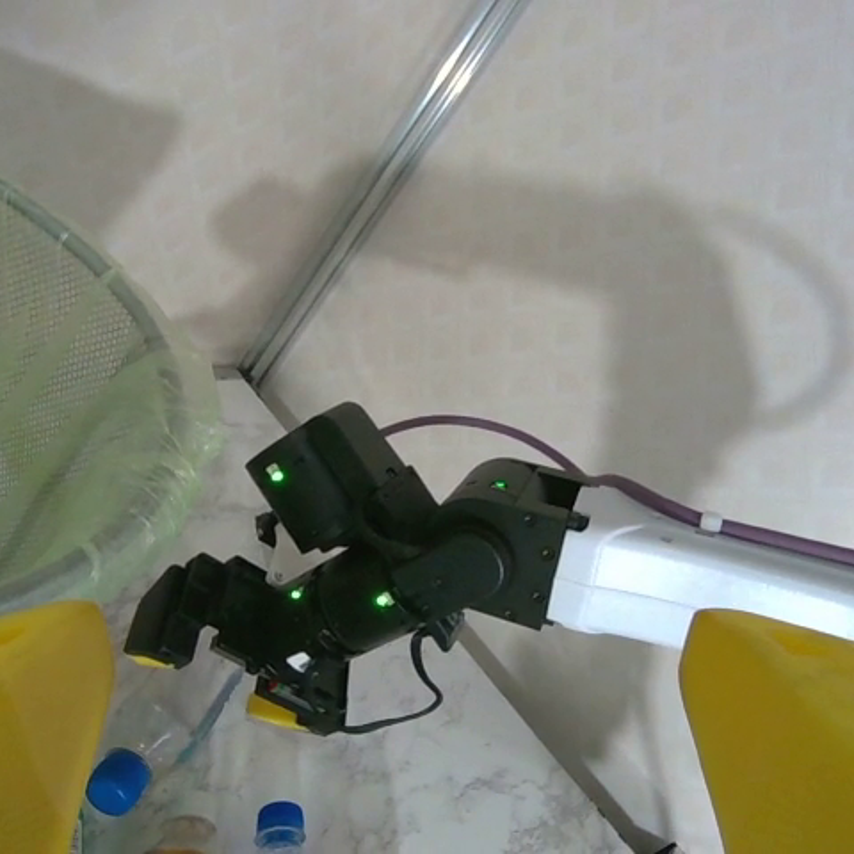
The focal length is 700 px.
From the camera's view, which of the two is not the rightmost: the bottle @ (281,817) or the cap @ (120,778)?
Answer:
the cap
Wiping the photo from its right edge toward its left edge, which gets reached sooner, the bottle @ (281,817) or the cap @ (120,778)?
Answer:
the bottle
